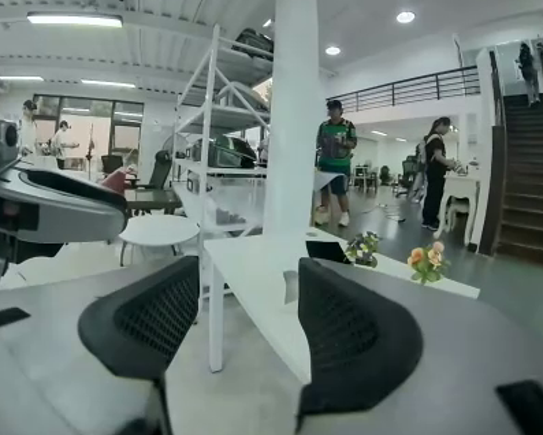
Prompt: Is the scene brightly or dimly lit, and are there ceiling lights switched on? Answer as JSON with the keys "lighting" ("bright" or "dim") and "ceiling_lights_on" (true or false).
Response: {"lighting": "bright", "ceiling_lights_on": true}

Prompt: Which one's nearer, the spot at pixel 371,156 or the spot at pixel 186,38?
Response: The spot at pixel 186,38

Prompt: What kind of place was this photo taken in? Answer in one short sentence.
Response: It was taken in a bright, open indoor workspace with several people in it.

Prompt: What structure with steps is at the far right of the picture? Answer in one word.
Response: Stairs

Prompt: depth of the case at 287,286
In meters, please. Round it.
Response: 0.6m

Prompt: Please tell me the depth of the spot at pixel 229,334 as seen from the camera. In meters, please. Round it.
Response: 1.3m

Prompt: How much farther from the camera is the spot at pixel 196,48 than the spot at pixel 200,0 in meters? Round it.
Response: 1.1m

